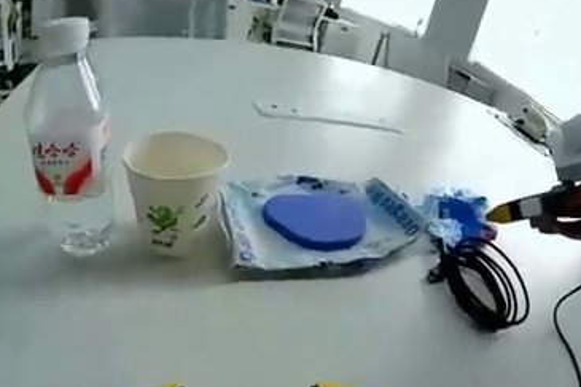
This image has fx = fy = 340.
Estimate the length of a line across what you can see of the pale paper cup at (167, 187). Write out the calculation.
Real size: about 9.3 cm
Opposite edges: (152, 247), (182, 132)
Size in the image = sqrt((182 - 152)^2 + (247 - 132)^2) = 119 px
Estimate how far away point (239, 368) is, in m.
0.21
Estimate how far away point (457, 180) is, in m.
0.49
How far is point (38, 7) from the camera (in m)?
3.23
